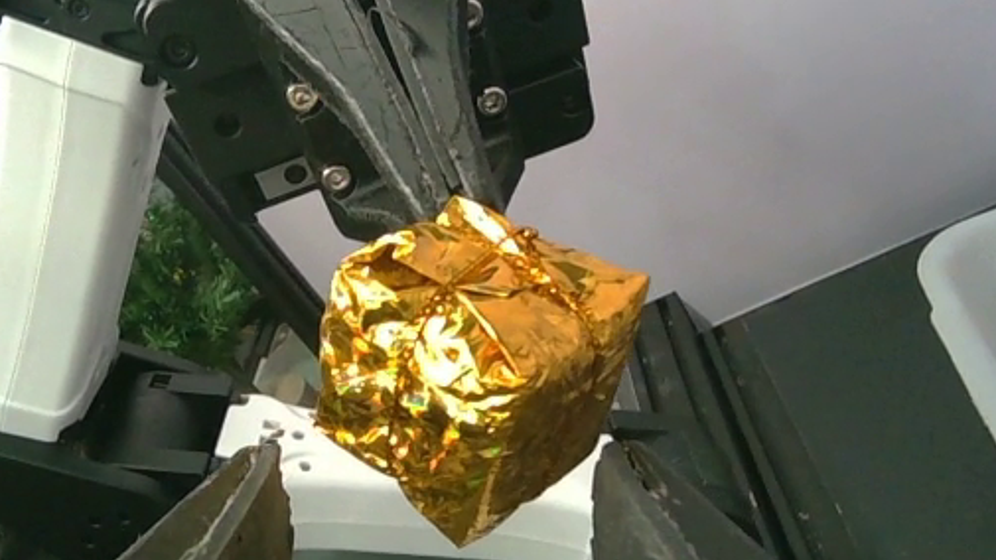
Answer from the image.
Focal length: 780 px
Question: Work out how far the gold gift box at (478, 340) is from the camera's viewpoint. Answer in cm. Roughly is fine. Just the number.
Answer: 9

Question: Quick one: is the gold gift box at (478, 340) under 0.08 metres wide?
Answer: yes

